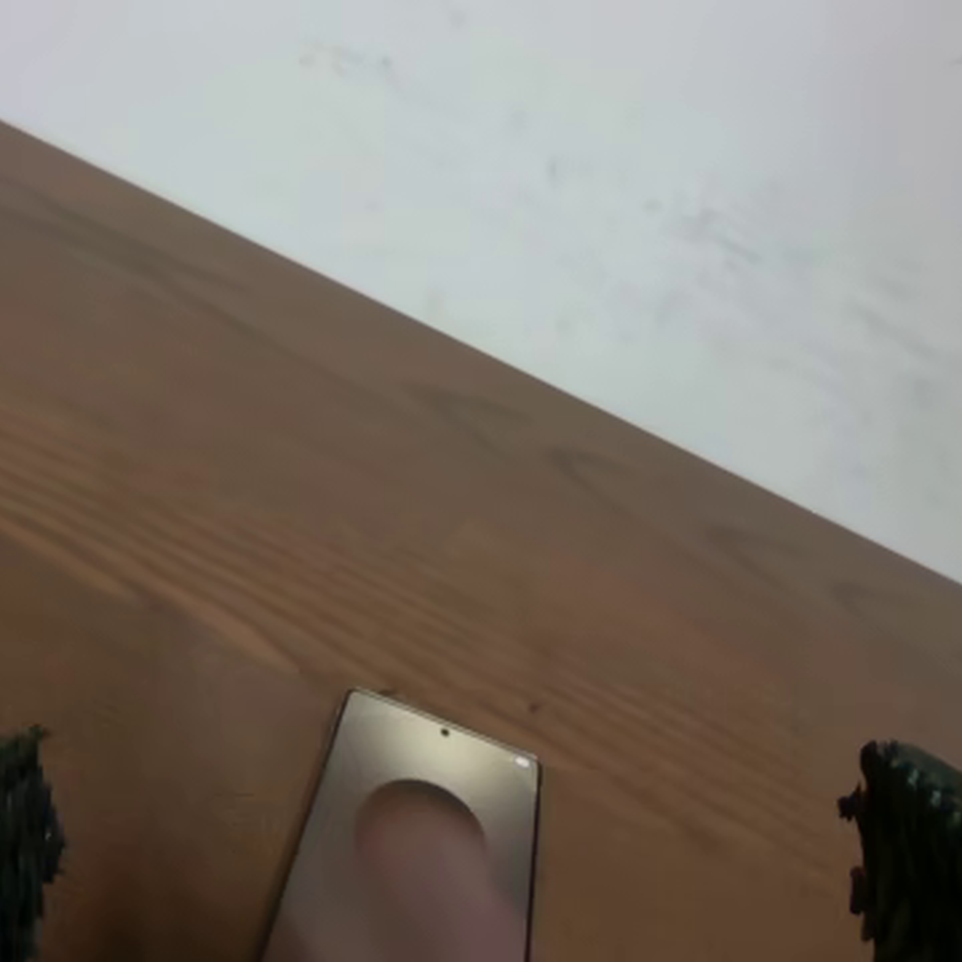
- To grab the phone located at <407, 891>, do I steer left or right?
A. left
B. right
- A
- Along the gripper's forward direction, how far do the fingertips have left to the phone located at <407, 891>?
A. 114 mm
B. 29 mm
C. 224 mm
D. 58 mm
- A
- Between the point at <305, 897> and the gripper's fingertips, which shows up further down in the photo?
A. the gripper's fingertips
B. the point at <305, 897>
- B
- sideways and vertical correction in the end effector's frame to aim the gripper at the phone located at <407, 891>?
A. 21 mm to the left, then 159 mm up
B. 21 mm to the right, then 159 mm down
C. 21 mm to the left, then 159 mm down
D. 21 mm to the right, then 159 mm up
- C
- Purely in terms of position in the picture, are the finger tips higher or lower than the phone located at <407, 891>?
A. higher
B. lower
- A
